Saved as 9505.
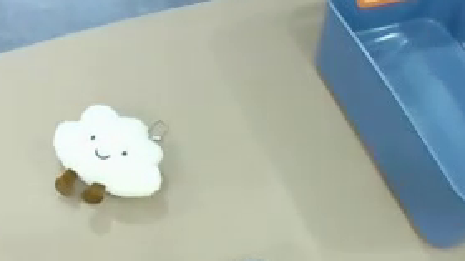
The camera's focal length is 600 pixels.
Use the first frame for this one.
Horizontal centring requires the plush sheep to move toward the right.
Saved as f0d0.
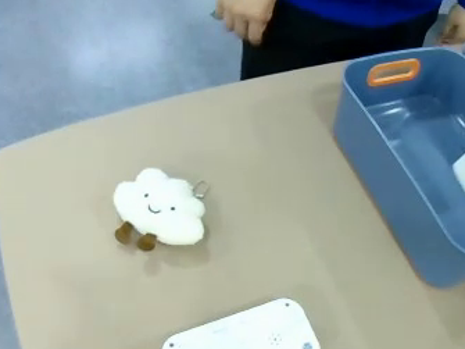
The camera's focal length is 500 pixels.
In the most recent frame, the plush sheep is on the left.
